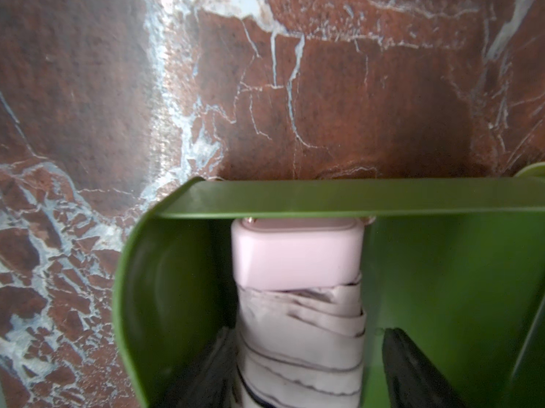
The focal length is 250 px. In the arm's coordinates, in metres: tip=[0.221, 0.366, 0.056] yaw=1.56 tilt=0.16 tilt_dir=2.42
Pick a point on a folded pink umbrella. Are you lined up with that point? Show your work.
Folded pink umbrella: pixel (299, 318)
Where the gripper would land: (309, 334)
Offset right in the picture ≈ -0.003 m
Offset up in the picture ≈ 0.006 m
Picture right, in the arm's axes = (cos(yaw), sin(yaw)) = (cos(1.56), sin(1.56)) = (0.011, 1.000)
Picture up, in the arm's axes = (-sin(yaw), cos(yaw)) = (-1.000, 0.011)
Move = offset right × picture right + offset up × picture up = -0.003 × (0.011, 1.000) + 0.006 × (-1.000, 0.011) = (-0.006, -0.003) m
New position = tip + move = (0.221, 0.366) + (-0.006, -0.003) = (0.215, 0.363) m
Length of the move = √((-0.006)² + (-0.003)²) = 0.007 m
Lined up (within 0.02 m)? 0.007 < 0.02, so yes
